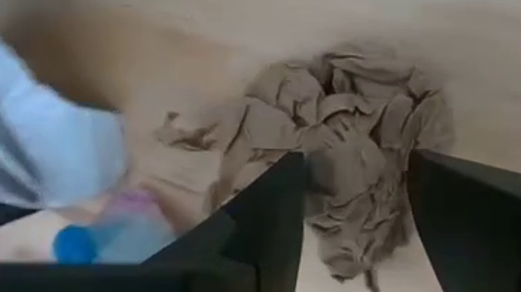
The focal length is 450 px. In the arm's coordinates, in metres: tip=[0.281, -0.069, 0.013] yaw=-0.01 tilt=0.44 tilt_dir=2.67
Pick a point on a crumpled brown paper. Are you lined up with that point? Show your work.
Crumpled brown paper: at (339, 150)
Going straight down, the gripper lands at: (361, 162)
Gap right in the image ≈ -0.006 m
Gap up in the image ≈ 0.002 m
Image right, in the arm's axes = (cos(yaw), sin(yaw)) = (cos(-0.01), sin(-0.01)) = (1.000, -0.010)
Image up, in the arm's axes = (-sin(yaw), cos(yaw)) = (0.010, 1.000)
Move = gap right × image right + gap up × image up = -0.006 × (1.000, -0.010) + 0.002 × (0.010, 1.000) = (-0.006, 0.002) m
Goal = tip + move = (0.281, -0.069) + (-0.006, 0.002) = (0.275, -0.067) m
Length of the move = √((-0.006)² + 0.002²) = 0.006 m
Lined up (within 0.02 m)? 0.006 < 0.02, so yes
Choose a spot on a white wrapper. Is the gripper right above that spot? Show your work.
White wrapper: at (2, 138)
Going straight down, the gripper lands at: (361, 162)
Gap right in the image ≈ -0.116 m
Gap up in the image ≈ -0.002 m
Image right, in the arm's axes = (cos(yaw), sin(yaw)) = (cos(-0.01), sin(-0.01)) = (1.000, -0.010)
Image up, in the arm's axes = (-sin(yaw), cos(yaw)) = (0.010, 1.000)
Move = gap right × image right + gap up × image up = -0.116 × (1.000, -0.010) + (-0.002) × (0.010, 1.000) = (-0.116, -0.001) m
Goal = tip + move = (0.281, -0.069) + (-0.116, -0.001) = (0.165, -0.070) m
Length of the move = √((-0.116)² + (-0.001)²) = 0.116 m
Lined up (within 0.02 m)? 0.116 ≥ 0.02, so no
